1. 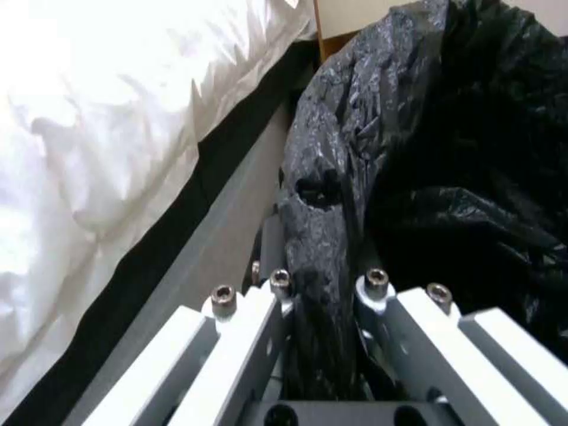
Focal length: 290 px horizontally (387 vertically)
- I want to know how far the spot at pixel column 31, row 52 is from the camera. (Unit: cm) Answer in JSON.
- {"value_cm": 32.4}
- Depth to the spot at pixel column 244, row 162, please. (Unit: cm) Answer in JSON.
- {"value_cm": 77.5}
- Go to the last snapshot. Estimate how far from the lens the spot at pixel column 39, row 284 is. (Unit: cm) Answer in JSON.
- {"value_cm": 32.0}
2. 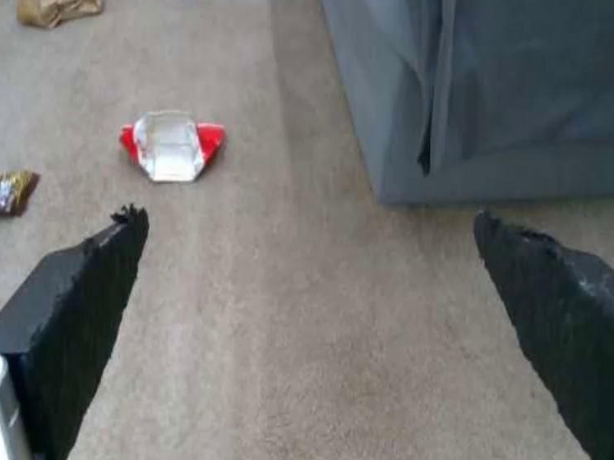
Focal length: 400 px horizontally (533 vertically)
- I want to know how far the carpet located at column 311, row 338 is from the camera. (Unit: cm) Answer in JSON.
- {"value_cm": 45.7}
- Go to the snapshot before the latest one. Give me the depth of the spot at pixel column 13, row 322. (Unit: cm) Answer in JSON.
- {"value_cm": 30.2}
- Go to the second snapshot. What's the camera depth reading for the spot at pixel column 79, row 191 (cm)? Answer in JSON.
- {"value_cm": 56.7}
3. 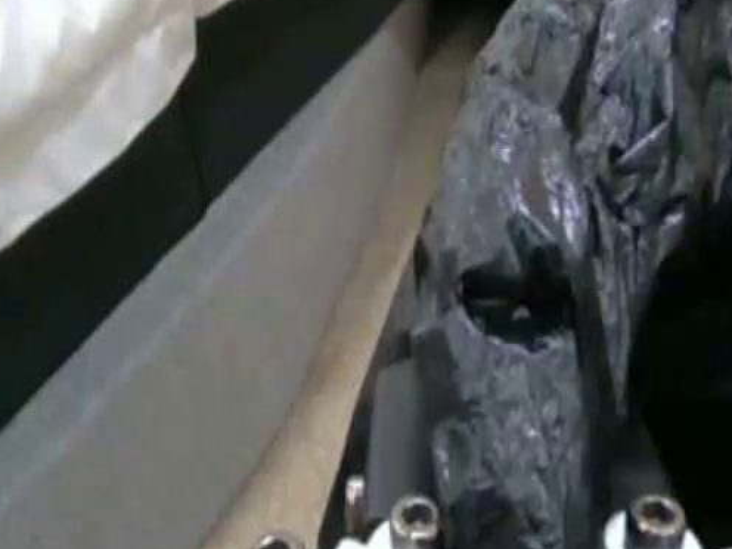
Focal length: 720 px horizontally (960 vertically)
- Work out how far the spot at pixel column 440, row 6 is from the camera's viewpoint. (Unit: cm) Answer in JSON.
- {"value_cm": 144.3}
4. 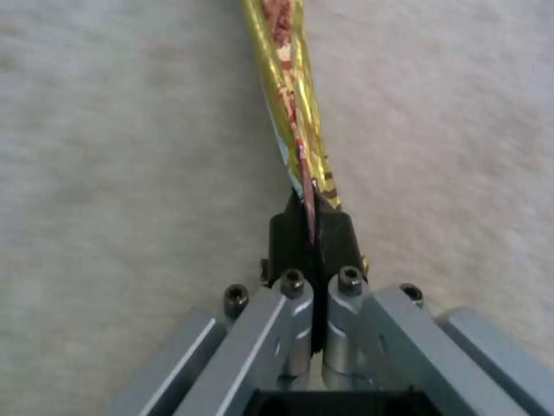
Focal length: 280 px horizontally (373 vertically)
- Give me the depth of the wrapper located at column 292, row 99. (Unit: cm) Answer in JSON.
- {"value_cm": 12.2}
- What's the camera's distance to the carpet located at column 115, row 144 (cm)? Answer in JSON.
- {"value_cm": 12.3}
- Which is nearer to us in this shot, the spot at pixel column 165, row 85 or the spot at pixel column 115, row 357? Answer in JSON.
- {"value": "spot at pixel column 115, row 357"}
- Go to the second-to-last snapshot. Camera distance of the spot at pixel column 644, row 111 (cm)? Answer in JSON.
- {"value_cm": 11.5}
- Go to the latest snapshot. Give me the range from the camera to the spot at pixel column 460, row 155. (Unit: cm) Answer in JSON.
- {"value_cm": 17.2}
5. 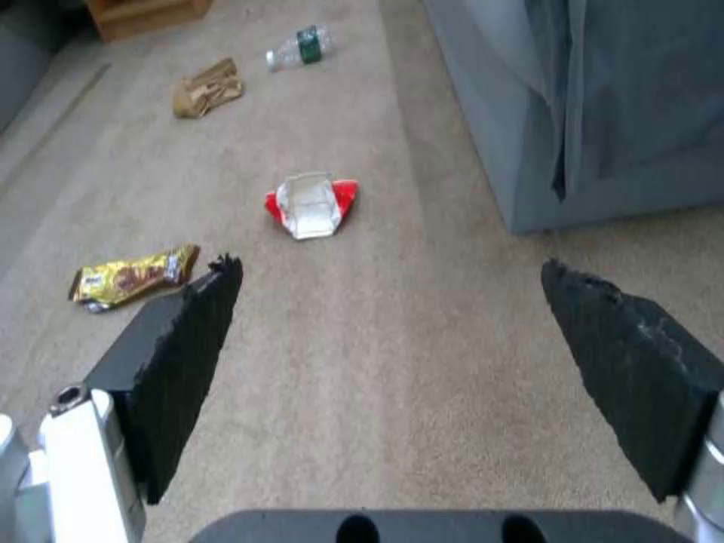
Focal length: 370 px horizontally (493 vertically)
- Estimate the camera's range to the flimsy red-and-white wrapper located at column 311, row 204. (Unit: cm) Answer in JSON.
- {"value_cm": 59.0}
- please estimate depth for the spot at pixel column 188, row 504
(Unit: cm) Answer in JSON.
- {"value_cm": 39.8}
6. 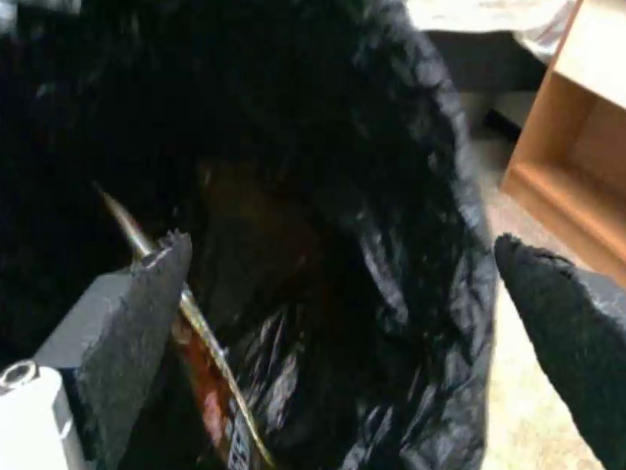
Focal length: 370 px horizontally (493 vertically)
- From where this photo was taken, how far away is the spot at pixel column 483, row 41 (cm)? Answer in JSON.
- {"value_cm": 88.5}
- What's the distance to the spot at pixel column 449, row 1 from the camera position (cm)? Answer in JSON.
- {"value_cm": 74.5}
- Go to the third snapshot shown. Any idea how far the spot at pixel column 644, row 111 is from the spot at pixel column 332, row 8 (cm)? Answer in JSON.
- {"value_cm": 66.7}
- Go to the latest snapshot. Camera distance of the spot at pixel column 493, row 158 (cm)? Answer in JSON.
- {"value_cm": 119.3}
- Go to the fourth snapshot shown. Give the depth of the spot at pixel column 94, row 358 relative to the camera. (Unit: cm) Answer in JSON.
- {"value_cm": 10.4}
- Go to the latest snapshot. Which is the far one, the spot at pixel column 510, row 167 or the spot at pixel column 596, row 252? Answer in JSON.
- {"value": "spot at pixel column 510, row 167"}
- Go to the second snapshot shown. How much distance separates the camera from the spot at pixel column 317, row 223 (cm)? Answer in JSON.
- {"value_cm": 55.6}
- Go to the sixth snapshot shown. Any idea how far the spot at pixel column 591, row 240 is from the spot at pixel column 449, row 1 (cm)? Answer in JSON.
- {"value_cm": 56.2}
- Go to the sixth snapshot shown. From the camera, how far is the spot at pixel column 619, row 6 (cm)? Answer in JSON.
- {"value_cm": 81.5}
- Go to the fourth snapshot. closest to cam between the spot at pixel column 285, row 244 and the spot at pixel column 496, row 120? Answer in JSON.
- {"value": "spot at pixel column 285, row 244"}
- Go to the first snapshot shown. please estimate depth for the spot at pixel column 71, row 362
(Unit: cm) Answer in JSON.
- {"value_cm": 37.8}
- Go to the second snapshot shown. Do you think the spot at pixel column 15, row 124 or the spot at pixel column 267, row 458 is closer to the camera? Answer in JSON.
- {"value": "spot at pixel column 267, row 458"}
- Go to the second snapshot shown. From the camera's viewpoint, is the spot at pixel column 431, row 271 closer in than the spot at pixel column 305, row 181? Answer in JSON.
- {"value": true}
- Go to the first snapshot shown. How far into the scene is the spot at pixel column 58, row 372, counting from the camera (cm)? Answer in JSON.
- {"value_cm": 36.1}
